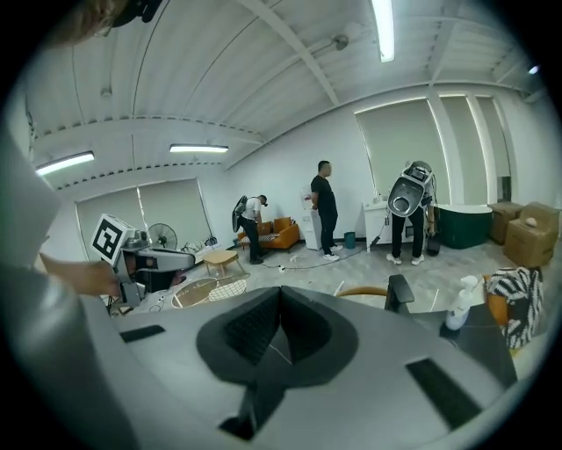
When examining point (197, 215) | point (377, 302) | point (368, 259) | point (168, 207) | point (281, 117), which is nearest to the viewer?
point (377, 302)

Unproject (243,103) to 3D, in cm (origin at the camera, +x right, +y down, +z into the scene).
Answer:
(-57.3, -191.2, 161.4)

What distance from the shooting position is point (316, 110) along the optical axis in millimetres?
2017

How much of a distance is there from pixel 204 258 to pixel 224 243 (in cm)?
180.0

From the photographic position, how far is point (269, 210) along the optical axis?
11.801ft

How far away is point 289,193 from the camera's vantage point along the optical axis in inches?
122.74

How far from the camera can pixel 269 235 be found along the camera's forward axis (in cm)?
309.6

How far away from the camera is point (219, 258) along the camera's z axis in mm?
2231

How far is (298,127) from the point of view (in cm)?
251.9

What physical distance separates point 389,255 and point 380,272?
37.5 centimetres

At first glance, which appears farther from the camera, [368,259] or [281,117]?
[281,117]

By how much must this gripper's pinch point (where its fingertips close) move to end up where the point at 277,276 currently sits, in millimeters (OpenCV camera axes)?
(-28, 783, 1952)

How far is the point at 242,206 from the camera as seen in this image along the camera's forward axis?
2.662 m

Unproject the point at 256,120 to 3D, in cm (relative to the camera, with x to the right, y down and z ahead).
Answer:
(-45.9, -205.5, 221.0)

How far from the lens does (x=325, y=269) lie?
1932mm

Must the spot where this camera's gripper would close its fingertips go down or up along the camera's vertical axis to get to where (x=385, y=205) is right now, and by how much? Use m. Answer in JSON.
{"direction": "up", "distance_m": 0.345}

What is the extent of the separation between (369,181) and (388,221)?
85.1 centimetres

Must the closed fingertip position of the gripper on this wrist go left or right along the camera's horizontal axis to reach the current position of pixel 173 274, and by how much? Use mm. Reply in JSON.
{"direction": "left", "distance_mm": 204}

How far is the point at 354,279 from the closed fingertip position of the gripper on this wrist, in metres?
1.843

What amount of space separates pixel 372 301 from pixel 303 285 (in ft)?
2.907

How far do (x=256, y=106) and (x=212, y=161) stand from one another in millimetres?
2456

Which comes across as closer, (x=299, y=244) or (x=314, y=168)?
(x=314, y=168)

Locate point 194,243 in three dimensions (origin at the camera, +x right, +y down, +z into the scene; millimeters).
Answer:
(-2409, 515, 3340)

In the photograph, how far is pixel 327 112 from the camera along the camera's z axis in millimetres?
2099

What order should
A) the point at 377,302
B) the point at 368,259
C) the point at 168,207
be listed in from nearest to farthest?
the point at 377,302 → the point at 368,259 → the point at 168,207

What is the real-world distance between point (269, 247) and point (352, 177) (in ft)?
7.645
